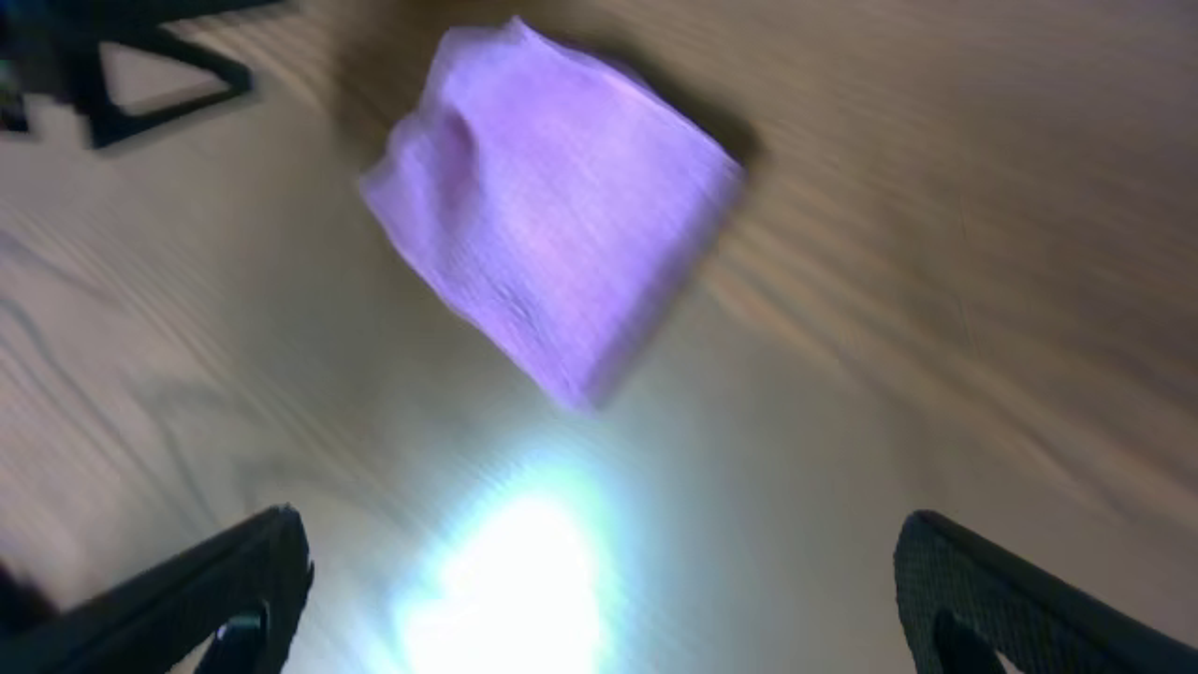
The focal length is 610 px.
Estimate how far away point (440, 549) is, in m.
0.320
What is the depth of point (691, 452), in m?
0.286
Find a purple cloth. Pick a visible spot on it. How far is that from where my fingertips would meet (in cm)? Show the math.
Where the fingertips would meet: pixel (592, 557), depth: about 9.5 cm
Purple cloth: pixel (551, 188), depth: about 29.8 cm
Ahead = object depth - fingertip depth = 29.8 - 9.5 = 20.3 cm
Right of the fingertips: about -2.0 cm
Down from the fingertips: about -10.7 cm
Straight-line distance = sqrt(ahead^2 + right^2 + down^2) = sqrt(20.3^2 + (-2.0)^2 + (-10.7)^2) = 23.0 cm
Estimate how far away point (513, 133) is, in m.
0.303
